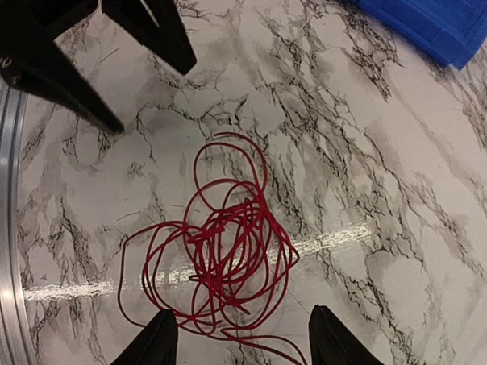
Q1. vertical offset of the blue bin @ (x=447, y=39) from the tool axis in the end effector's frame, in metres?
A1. up by 0.128 m

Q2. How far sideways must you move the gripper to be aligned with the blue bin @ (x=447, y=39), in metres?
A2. right by 0.205 m

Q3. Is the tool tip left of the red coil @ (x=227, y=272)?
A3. no

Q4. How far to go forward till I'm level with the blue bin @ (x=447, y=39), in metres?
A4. about 0.177 m

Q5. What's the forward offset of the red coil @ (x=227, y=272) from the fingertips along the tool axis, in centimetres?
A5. about 8.6 cm

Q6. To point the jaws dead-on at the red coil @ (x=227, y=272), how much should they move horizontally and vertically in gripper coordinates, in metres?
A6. left by 0.011 m; down by 0.058 m

